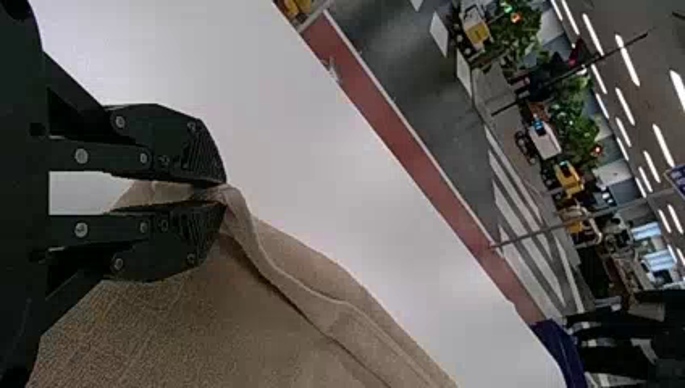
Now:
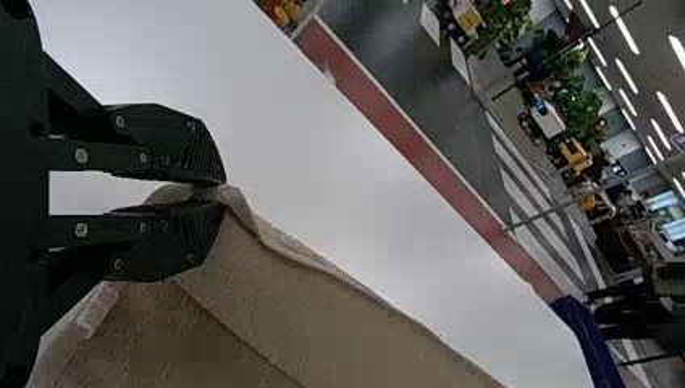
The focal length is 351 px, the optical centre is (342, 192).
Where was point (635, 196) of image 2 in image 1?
[622, 225]
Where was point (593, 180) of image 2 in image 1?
[583, 205]
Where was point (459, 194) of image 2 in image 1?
[451, 207]
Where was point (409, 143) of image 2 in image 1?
[406, 150]
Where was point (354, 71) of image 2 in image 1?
[358, 72]
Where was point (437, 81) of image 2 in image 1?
[439, 90]
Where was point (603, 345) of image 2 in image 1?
[579, 372]
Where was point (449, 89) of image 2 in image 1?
[451, 99]
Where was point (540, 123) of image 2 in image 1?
[536, 143]
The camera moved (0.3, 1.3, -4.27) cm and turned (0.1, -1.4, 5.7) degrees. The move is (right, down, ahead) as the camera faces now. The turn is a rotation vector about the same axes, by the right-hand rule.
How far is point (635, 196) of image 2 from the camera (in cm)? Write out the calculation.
In image 1: (622, 225)
Lens distortion: small
With the camera's turn undone = (622, 225) rotated by (-0.1, 1.4, -5.7) degrees = (638, 197)
Shift in x = 638 − 635 = 3 px, too small to triangulate
Depth by eye ≈ 709.0 cm
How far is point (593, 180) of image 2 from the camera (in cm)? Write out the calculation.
In image 1: (583, 205)
Lens distortion: small
With the camera's turn undone = (583, 205) rotated by (-0.1, 1.4, -5.7) degrees = (596, 181)
Shift in x = 596 − 593 = 3 px, too small to triangulate
Depth by eye ≈ 731.0 cm
